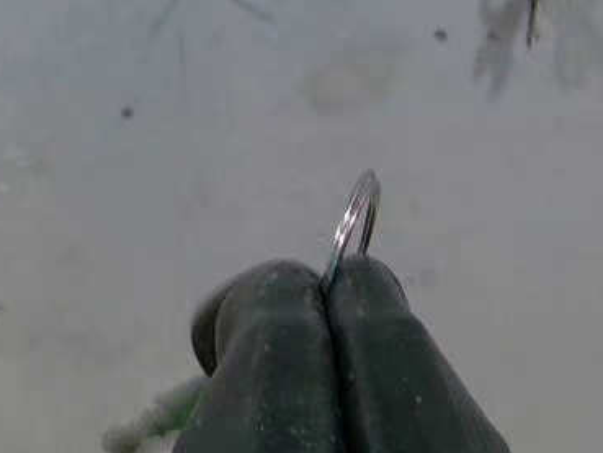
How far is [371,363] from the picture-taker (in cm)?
7.0

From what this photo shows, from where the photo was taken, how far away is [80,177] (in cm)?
56.1

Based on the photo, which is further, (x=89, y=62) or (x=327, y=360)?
(x=89, y=62)

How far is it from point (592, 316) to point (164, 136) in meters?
0.357

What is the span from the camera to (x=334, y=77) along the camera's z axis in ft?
1.582

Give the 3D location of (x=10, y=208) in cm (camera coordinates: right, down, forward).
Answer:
(-26.4, -1.7, 58.8)

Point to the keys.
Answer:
(352, 226)

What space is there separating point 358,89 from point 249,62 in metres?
0.083

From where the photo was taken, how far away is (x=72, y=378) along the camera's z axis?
0.649m

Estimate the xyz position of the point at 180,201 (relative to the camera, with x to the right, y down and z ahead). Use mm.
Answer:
(-101, -20, 547)

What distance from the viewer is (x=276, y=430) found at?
0.196ft

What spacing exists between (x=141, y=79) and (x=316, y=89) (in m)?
0.138

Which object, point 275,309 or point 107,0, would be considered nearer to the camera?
point 275,309

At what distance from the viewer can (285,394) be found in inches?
2.51

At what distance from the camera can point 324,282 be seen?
0.093 metres

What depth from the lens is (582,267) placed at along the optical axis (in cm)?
49.5

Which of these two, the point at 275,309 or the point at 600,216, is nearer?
the point at 275,309

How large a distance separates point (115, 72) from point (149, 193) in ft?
0.329
